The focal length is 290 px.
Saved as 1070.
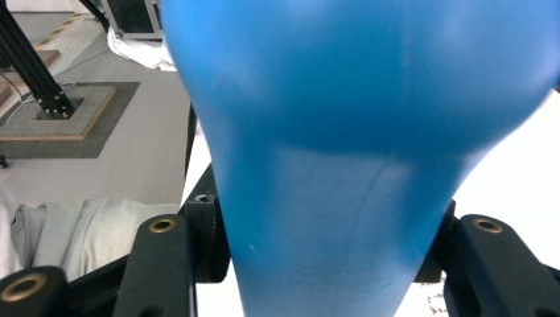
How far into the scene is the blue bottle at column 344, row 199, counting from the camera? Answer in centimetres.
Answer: about 5.0cm
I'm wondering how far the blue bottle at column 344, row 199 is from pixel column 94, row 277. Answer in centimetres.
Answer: about 5.8cm
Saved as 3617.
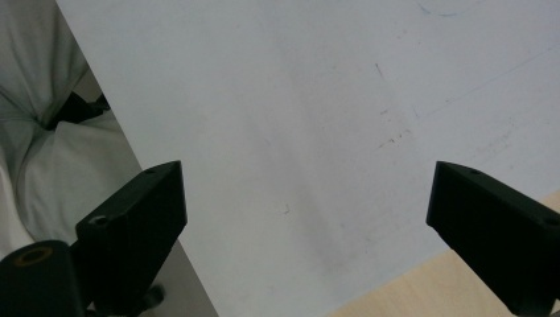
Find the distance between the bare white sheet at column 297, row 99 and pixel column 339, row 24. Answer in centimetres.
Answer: about 8.1cm
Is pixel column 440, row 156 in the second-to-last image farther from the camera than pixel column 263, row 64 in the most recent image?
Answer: no
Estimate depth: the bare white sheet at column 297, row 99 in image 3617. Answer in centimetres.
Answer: about 26.7cm
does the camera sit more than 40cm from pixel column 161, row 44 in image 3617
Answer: no
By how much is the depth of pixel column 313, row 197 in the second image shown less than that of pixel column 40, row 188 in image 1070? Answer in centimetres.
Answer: 79.9cm
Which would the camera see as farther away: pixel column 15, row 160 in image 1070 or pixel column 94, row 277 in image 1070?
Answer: pixel column 15, row 160 in image 1070
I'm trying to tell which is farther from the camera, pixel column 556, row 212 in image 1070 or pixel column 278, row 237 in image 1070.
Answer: pixel column 556, row 212 in image 1070
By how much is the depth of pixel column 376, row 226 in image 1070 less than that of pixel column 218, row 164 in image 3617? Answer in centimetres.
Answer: 20.8cm
